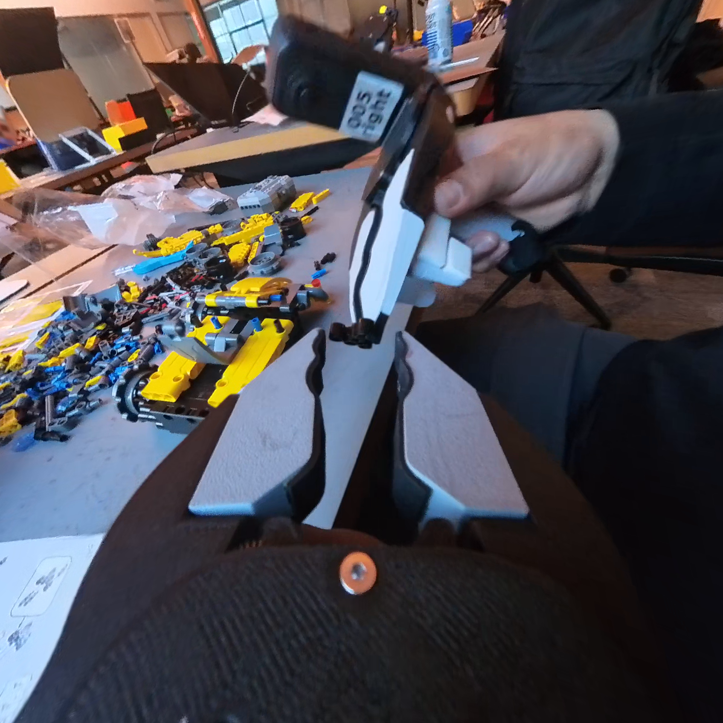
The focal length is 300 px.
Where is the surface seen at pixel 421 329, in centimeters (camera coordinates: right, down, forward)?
(7.7, -4.1, 38.7)

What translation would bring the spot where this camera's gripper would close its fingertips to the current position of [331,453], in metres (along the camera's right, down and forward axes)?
(-0.016, 0.066, 0.016)

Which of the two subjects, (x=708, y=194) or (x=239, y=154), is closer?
(x=708, y=194)

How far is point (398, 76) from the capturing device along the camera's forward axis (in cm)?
18.2

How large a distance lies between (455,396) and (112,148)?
2.394 m

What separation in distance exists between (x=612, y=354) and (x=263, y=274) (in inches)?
13.99

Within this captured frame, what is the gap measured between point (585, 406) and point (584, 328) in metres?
0.101

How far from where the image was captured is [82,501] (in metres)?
0.179

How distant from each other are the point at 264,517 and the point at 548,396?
0.266 m

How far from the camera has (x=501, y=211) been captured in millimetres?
210

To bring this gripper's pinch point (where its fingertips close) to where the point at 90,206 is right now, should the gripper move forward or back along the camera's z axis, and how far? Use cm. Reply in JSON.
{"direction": "forward", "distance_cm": 25.7}

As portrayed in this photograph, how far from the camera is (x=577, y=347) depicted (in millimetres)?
287

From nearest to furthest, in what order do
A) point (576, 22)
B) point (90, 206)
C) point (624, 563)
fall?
point (624, 563), point (90, 206), point (576, 22)

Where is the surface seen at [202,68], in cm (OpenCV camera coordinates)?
(-45.5, -83.9, 86.8)

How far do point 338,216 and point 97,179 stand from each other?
2024 mm

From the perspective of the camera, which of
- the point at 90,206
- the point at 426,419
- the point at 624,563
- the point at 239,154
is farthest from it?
the point at 239,154

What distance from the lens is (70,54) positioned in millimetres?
4355

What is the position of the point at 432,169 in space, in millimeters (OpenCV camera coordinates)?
(35, -95, 150)

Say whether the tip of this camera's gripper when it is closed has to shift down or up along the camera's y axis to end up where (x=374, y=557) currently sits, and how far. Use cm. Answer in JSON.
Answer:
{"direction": "down", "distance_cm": 4.8}

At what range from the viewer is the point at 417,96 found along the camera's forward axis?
16.9 cm

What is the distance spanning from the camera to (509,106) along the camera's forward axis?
79.0 cm

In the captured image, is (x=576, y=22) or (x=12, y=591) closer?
(x=12, y=591)

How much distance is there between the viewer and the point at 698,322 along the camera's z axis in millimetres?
971

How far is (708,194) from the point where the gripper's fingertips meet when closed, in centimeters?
22.8

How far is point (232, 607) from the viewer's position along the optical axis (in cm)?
4.6

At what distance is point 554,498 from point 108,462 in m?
0.245

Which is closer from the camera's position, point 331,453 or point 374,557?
point 374,557
